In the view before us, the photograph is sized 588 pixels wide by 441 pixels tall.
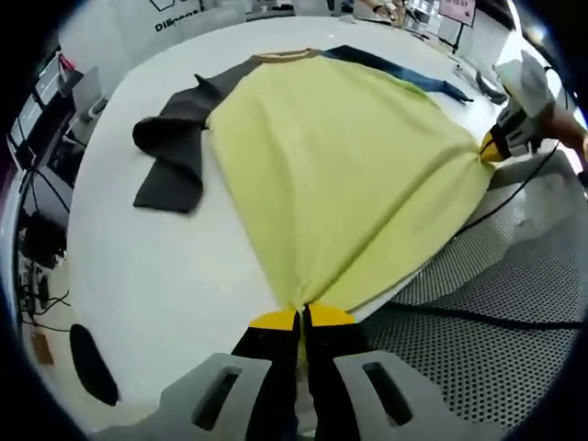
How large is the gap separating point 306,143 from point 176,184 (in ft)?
0.425

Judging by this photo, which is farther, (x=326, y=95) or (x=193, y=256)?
(x=326, y=95)

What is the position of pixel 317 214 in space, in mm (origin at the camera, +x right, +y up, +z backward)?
(14, 4, -143)

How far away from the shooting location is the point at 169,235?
0.141 meters

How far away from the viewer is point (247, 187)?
15.9 centimetres

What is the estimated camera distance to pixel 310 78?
0.758ft

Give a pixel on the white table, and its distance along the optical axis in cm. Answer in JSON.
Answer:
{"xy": [166, 276], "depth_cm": 12.8}

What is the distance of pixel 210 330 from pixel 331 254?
10.3 centimetres

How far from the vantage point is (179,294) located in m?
0.123

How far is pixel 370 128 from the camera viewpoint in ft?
0.609

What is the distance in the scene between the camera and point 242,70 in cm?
24.8

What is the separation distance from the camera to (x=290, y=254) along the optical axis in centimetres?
13.3

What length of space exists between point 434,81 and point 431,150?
29.4 cm

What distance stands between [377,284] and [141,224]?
8.44 inches

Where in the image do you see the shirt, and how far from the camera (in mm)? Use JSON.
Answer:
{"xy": [350, 175], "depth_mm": 158}

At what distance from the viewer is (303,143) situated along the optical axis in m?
0.172

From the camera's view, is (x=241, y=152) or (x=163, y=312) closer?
(x=163, y=312)

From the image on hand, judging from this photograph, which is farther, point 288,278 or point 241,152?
point 241,152

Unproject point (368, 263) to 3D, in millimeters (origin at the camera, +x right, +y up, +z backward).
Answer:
(50, -30, -130)
